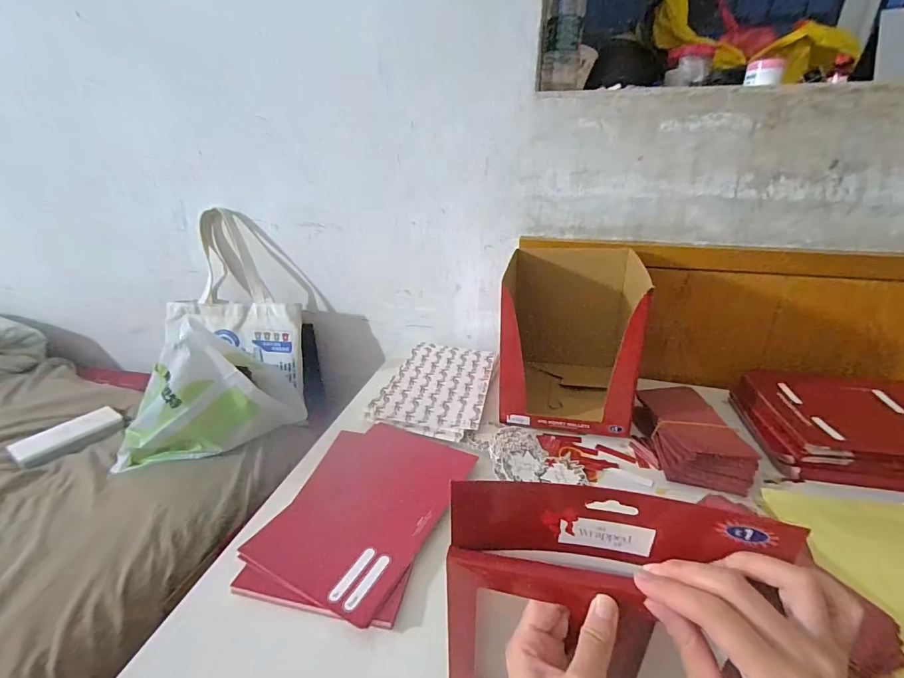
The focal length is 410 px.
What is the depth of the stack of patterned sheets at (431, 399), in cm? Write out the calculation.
Endpoints: (371, 400), (478, 428)
Physical size ≈ 20.8 cm
Size in the image = sqrt((478 - 371)^2 + (428 - 400)^2) = 111 px
Depth = focal length * physical size / size in the image = 410 * 20.8 / 111 = 76.8 cm
